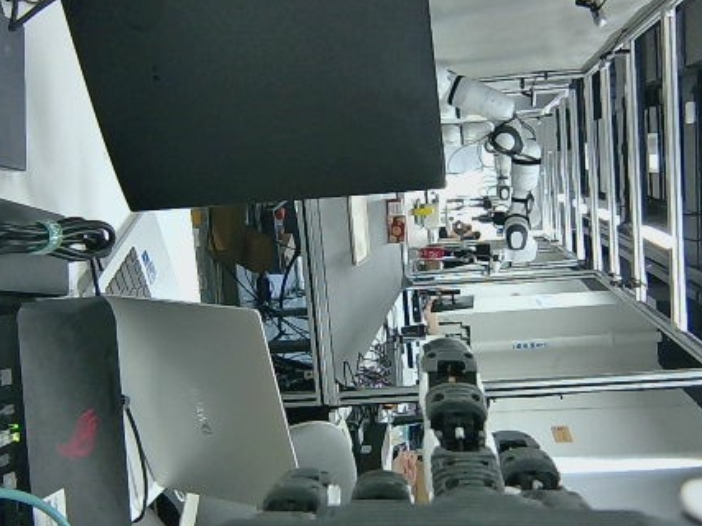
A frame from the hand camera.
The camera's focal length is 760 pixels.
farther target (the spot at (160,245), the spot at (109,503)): spot at (160,245)
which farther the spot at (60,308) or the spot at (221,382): spot at (221,382)
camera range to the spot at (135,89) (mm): 717
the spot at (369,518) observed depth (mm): 96
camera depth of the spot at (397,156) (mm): 697
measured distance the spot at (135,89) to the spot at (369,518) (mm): 680
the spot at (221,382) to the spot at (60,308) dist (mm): 209
